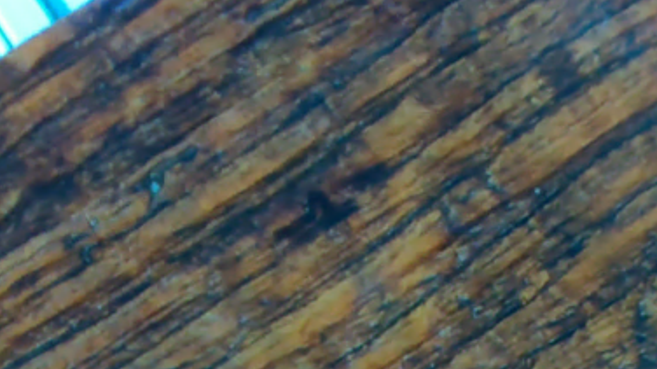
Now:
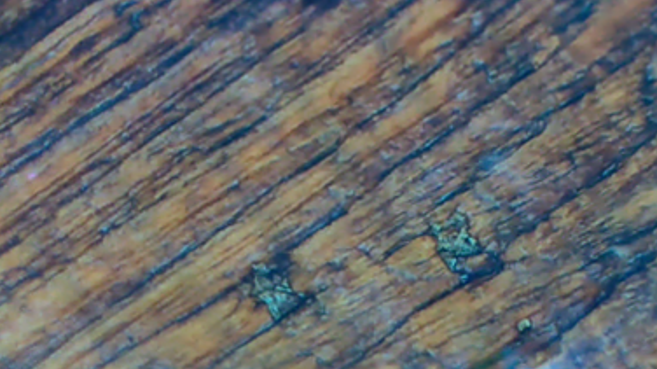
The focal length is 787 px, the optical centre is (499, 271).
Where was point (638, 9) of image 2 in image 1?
[630, 245]
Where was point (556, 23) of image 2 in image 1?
[545, 258]
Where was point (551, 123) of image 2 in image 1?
[539, 361]
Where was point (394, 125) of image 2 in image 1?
[369, 363]
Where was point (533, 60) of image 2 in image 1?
[521, 295]
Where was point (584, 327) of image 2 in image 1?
out of view
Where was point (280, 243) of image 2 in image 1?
out of view
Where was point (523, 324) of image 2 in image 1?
out of view
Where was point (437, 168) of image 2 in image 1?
out of view
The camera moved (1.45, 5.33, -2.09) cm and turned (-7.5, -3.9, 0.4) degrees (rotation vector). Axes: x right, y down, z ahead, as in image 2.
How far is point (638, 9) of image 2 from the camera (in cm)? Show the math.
In image 1: (630, 245)
Lens distortion: small
Corrected for the turn = (630, 245) rotated by (7.5, 3.9, -0.4) degrees = (687, 139)
Parallax in y = 139 - 9 = 130 px
Pixels from centre = 139 - 271 = -132 px
Depth = (focal length · move down - pixels from centre · move ahead) / parallax = (787 · 5.33 - (-132) · (-2.09)) / 130 = (4194.71 - 275.88) / 130 = 3918.83 / 130 = 30.1 cm
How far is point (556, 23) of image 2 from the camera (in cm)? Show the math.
In image 1: (545, 258)
Lens distortion: small
Corrected for the turn = (545, 258) rotated by (7.5, 3.9, -0.4) degrees = (599, 153)
Parallax in y = 153 - 23 = 130 px
Pixels from centre = 153 - 271 = -118 px
Depth = (focal length · move down - pixels from centre · move ahead) / parallax = (787 · 5.33 - (-118) · (-2.09)) / 130 = (4194.71 - 246.62) / 130 = 3948.09 / 130 = 30.4 cm
